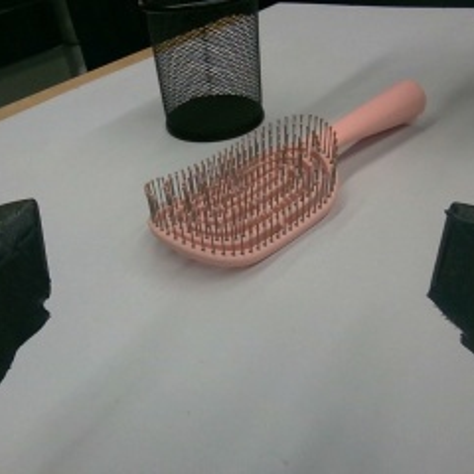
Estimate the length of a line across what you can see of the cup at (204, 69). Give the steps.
Real size ≈ 7.7 cm
Edges: (156, 72), (259, 66)
Size in pixels = √((259 − 156)² + (72 − 66)²) = 103 px
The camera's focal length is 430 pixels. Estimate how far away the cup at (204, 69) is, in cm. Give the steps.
Depth = focal length × real size ÷ size in pixels = 430 × 7.7 ÷ 103 = 32.1 cm
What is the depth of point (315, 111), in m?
0.354
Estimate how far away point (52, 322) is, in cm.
20.4
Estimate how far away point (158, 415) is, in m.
0.159
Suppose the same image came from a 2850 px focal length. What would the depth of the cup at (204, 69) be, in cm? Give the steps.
Depth = focal length × real size ÷ size in pixels = 2850 × 7.7 ÷ 103 = 213.1 cm
